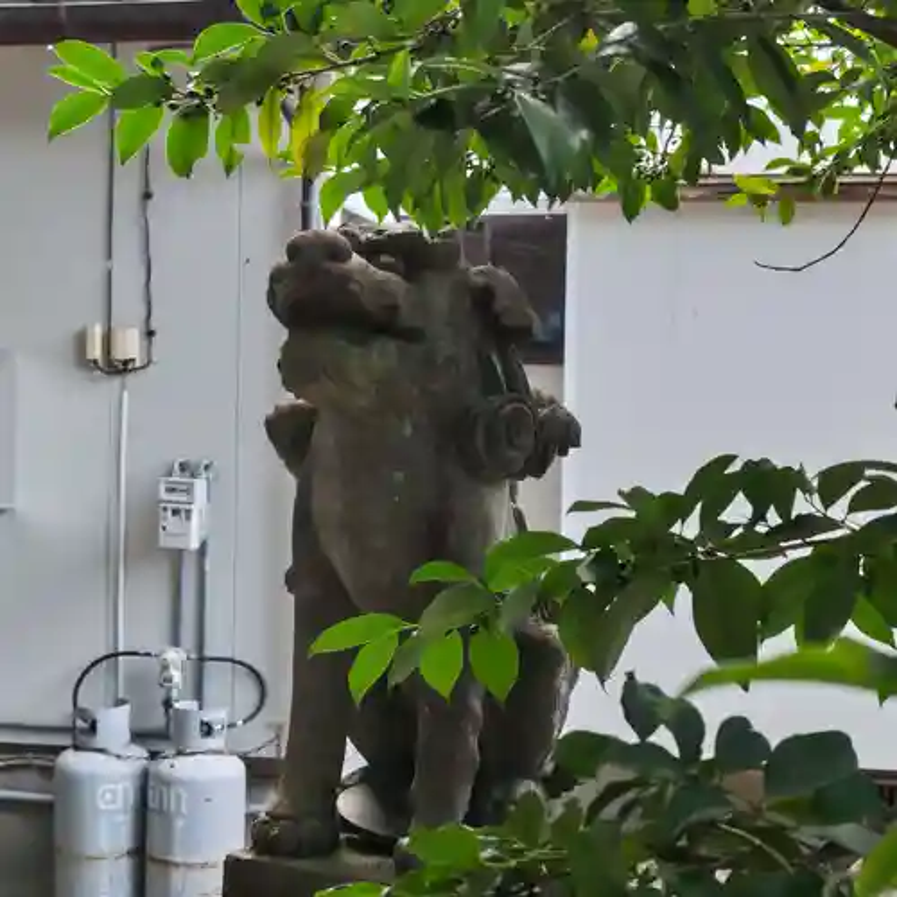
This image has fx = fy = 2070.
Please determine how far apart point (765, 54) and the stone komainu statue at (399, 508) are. 4.2 feet
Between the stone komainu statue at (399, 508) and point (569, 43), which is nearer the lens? point (569, 43)
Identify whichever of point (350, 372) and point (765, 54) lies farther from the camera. point (350, 372)
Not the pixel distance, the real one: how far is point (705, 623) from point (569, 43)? 3.0 feet
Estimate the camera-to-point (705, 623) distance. 10.4 feet
